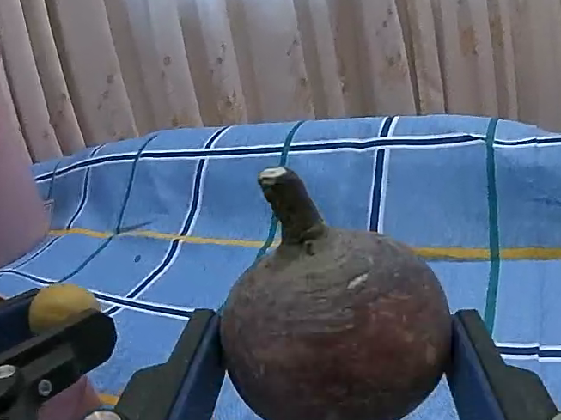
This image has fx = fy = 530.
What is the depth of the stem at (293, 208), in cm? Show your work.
Physical span ≈ 1.6 cm
Opposite edges: (277, 167), (307, 240)
Apparent span = √((307 − 277)² + (240 − 167)²) = 79 px
Depth = focal length × physical span ÷ apparent span = 530 × 1.6 ÷ 79 = 10.7 cm
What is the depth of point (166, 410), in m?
0.08
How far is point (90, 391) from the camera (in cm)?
21.2
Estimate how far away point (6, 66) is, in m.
0.87
